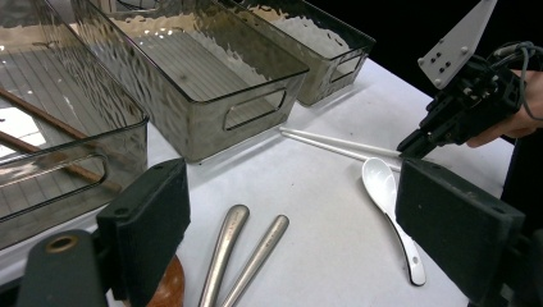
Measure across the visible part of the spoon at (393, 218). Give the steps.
Real size ≈ 13.3 cm
Opposite edges: (370, 158), (420, 284)
Size in pixels = √((420 - 370)² + (284 - 158)²) = 136 px
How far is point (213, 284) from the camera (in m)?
0.20
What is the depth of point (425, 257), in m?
0.27
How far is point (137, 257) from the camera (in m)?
0.07
